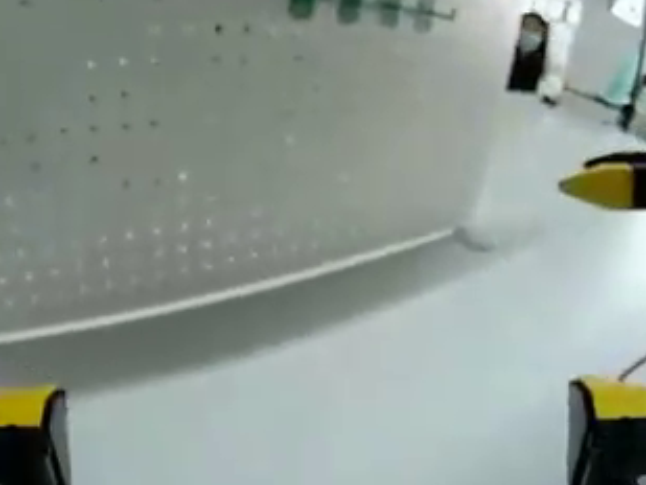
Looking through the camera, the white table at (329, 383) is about 0.40 meters away.
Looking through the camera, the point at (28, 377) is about 0.33 meters away.
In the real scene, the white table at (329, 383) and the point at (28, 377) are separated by 0.28 meters, point to point.
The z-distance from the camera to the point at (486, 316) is 0.50 meters.
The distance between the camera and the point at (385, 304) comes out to 0.51 meters.
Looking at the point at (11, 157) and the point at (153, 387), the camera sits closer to the point at (11, 157).
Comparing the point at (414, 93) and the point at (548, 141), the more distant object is the point at (548, 141).
